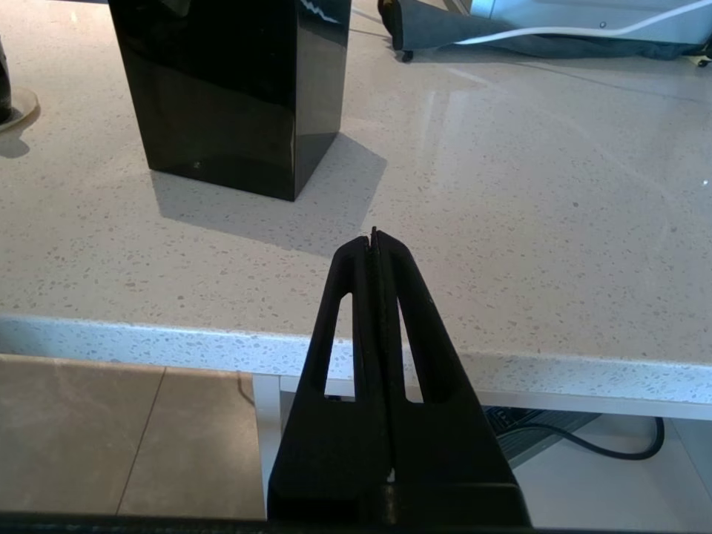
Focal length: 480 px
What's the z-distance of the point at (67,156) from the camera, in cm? 36.7 centimetres
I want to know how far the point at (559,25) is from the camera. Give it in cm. 63.7 centimetres
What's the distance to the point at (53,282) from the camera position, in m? 0.271 metres
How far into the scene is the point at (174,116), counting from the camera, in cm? 32.6 centimetres
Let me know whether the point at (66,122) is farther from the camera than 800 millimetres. no
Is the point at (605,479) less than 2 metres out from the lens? yes
